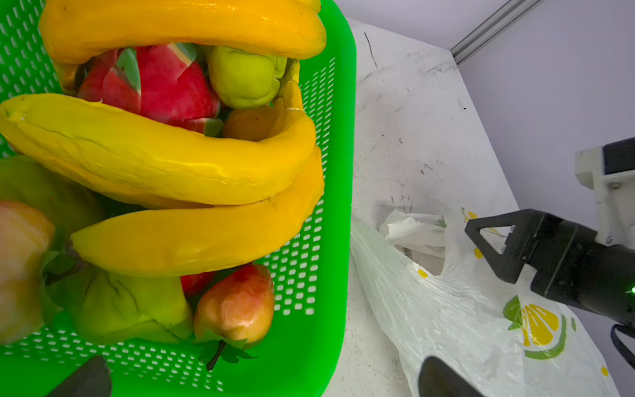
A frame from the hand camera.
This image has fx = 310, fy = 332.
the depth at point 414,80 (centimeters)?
I'd estimate 59.7 centimeters.
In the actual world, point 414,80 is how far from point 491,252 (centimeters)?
Somewhere around 35.5 centimeters.
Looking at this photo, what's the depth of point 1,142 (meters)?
I'd estimate 0.173 meters.
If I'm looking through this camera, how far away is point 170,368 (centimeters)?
Roughly 16.7 centimeters from the viewpoint.
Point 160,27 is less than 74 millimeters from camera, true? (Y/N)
N.
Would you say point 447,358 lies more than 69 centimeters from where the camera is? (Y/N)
N.
